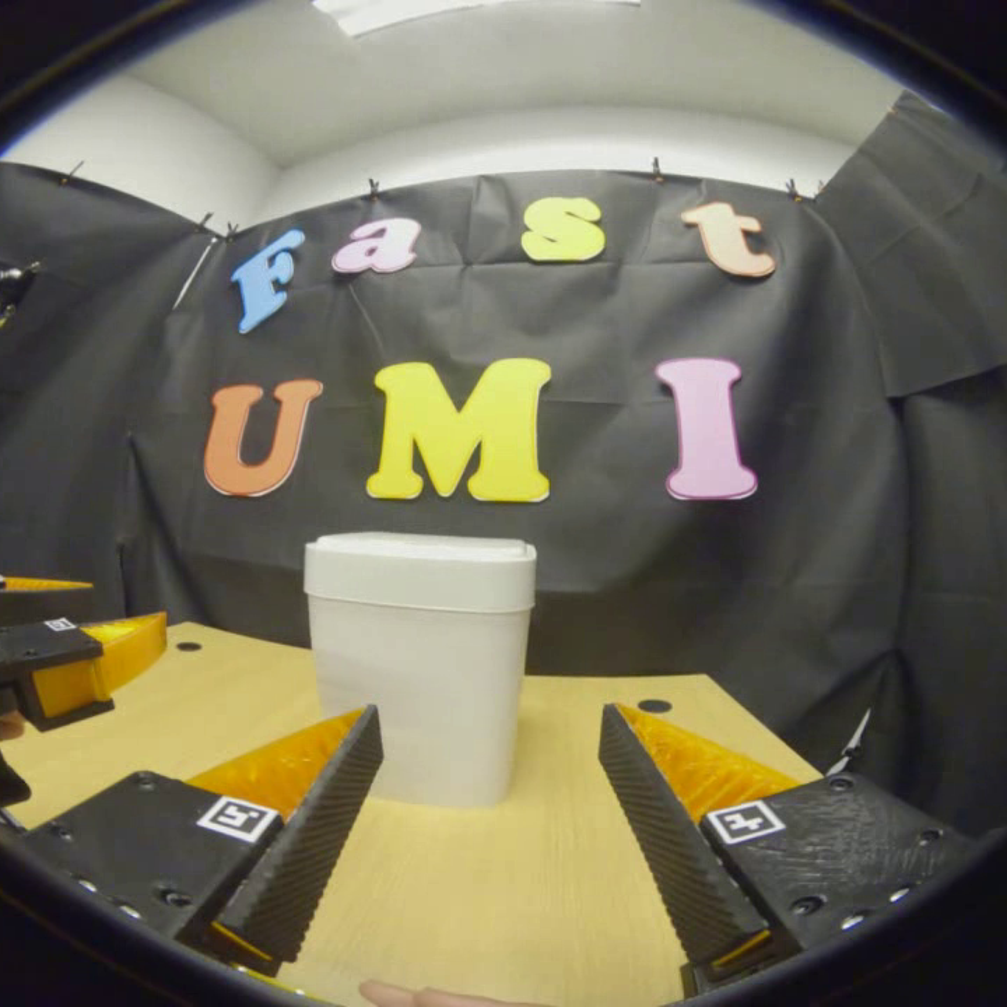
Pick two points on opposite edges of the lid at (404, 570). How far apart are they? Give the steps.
Actual size ~ 19.0 cm
Edge pixels: (305, 564), (533, 578)
Apparent size = sqrt((533 - 305)**2 + (578 - 564)**2) = 228 px
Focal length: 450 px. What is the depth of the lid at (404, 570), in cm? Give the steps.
Distance from the camera = focal length * actual size / apparent size = 450 * 19.0 / 228 = 37.5 cm
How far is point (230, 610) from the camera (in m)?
0.882
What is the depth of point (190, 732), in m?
0.408
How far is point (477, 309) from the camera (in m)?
0.855
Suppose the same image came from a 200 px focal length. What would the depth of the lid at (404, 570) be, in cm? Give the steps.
Distance from the camera = focal length * actual size / apparent size = 200 * 19.0 / 228 = 16.7 cm
